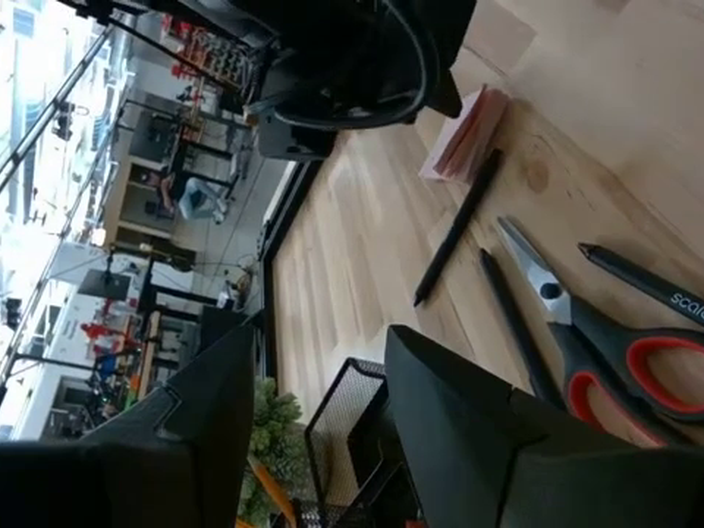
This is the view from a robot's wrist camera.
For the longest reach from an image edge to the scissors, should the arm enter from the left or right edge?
left
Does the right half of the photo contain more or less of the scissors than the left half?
more
